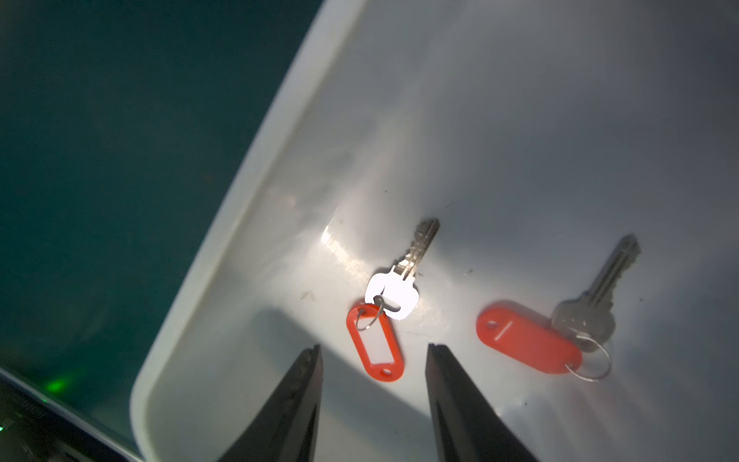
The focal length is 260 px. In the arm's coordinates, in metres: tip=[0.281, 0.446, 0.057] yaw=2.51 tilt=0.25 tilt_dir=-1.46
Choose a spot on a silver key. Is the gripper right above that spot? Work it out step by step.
Silver key: at (391, 284)
Spot straight below the gripper: (391, 309)
Gap right in the picture: about -0.001 m
Gap up in the picture: about 0.013 m
Picture right, in the arm's axes = (cos(yaw), sin(yaw)) = (cos(2.51), sin(2.51)) = (-0.807, 0.590)
Picture up, in the arm's axes = (-sin(yaw), cos(yaw)) = (-0.590, -0.807)
Move = gap right * picture right + gap up * picture up = -0.001 * (-0.807, 0.590) + 0.013 * (-0.590, -0.807) = (-0.007, -0.011) m
New position = tip + move = (0.281, 0.446) + (-0.007, -0.011) = (0.274, 0.435) m
Distance to move = sqrt((-0.007)^2 + (-0.011)^2) = 0.013 m
Lined up (within 0.02 m)? 0.013 < 0.02, so yes
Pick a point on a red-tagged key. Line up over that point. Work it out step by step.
Red-tagged key: at (509, 332)
Spot straight below the gripper: (391, 309)
Gap right in the picture: about 0.056 m
Gap up in the picture: about -0.006 m
Picture right, in the arm's axes = (cos(yaw), sin(yaw)) = (cos(2.51), sin(2.51)) = (-0.807, 0.590)
Picture up, in the arm's axes = (-sin(yaw), cos(yaw)) = (-0.590, -0.807)
Move = gap right * picture right + gap up * picture up = 0.056 * (-0.807, 0.590) + (-0.006) * (-0.590, -0.807) = (-0.042, 0.038) m
New position = tip + move = (0.281, 0.446) + (-0.042, 0.038) = (0.239, 0.484) m
Distance to move = sqrt((-0.042)^2 + 0.038^2) = 0.057 m
Lined up before the move (within 0.02 m)? 0.057 >= 0.02, so no
